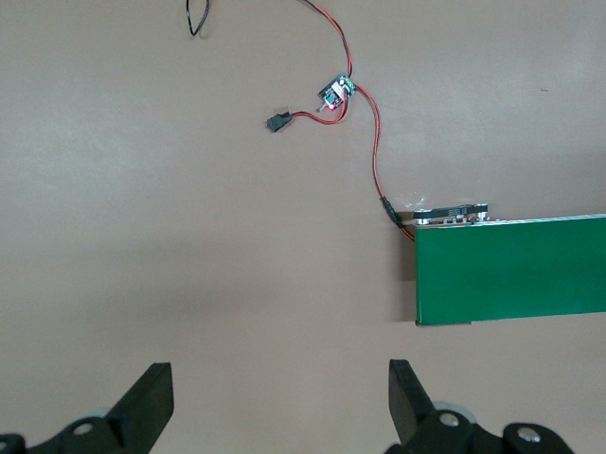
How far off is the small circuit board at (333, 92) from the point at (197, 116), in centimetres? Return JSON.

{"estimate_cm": 21.7}

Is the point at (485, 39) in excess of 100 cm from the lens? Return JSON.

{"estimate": false}

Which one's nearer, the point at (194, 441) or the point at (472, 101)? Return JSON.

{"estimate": "point at (472, 101)"}

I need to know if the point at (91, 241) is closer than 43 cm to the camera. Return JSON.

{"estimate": false}

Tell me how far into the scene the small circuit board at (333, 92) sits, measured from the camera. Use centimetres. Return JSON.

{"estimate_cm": 56.2}

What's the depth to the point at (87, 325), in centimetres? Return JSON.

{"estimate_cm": 63.1}

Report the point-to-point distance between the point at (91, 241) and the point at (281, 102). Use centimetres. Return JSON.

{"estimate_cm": 38.9}

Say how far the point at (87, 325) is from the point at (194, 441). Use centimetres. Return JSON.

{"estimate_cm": 28.4}

